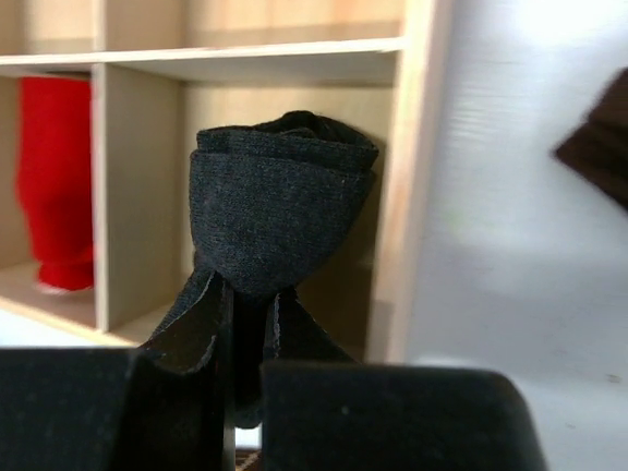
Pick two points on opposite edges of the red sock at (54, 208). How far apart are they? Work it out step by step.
Physical span ≈ 9.1 cm
Opposite edges: (52, 78), (56, 288)
Apparent span = sqrt((56 - 52)^2 + (288 - 78)^2) = 210 px
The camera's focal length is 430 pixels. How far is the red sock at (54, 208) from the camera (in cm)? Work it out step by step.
Distance from the camera = focal length * physical span / apparent span = 430 * 9.1 / 210 = 18.6 cm
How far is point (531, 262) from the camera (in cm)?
14.7
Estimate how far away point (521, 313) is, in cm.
15.1
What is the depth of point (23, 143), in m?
0.187
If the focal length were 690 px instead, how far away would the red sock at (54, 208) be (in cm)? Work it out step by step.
Distance from the camera = focal length * physical span / apparent span = 690 * 9.1 / 210 = 29.9 cm
